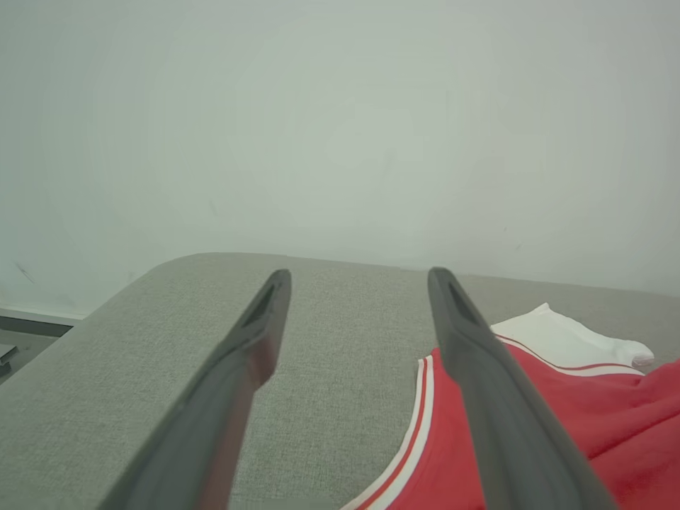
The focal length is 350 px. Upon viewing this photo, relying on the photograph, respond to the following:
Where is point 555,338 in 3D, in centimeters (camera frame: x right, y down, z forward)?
(22.6, 8.7, 34.1)

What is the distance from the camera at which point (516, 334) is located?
34.6cm

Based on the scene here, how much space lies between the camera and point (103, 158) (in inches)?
25.82

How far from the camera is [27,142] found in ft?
2.157

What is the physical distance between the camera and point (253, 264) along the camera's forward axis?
49.5 centimetres

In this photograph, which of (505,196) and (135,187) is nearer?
(505,196)

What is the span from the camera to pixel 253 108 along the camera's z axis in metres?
0.604

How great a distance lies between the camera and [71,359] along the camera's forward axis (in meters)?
0.315

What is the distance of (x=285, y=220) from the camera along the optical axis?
0.668 metres

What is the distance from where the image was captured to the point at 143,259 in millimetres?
725

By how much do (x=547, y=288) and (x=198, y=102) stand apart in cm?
64.5

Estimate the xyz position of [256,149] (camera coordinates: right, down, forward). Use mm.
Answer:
(-150, -191, 627)

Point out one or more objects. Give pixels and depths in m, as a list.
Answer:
- garment (645, 425): 0.216 m

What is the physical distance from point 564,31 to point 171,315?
69.5 cm

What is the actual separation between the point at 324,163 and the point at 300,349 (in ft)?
1.312

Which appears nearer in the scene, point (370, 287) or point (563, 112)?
point (370, 287)

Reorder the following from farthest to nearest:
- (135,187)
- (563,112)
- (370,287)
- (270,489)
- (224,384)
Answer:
1. (135,187)
2. (563,112)
3. (370,287)
4. (270,489)
5. (224,384)

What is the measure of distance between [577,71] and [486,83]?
0.487 feet
